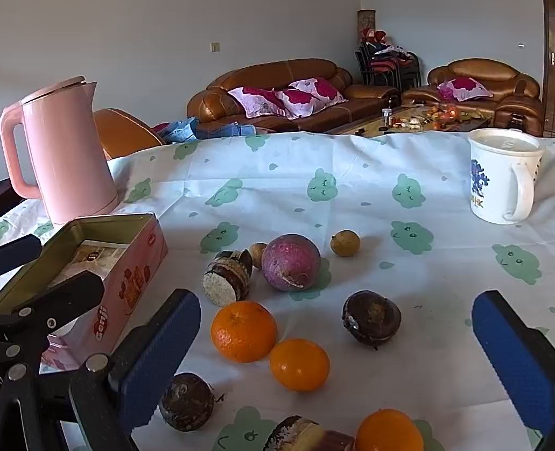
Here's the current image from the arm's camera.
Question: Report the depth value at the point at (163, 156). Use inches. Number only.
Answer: 22.2

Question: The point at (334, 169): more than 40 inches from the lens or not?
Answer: No.

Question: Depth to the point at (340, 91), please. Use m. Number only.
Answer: 3.337

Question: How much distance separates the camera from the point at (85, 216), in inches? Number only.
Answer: 18.7

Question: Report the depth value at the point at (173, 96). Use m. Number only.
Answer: 2.629

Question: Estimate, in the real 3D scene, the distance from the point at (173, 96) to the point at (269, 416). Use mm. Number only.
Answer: 2883

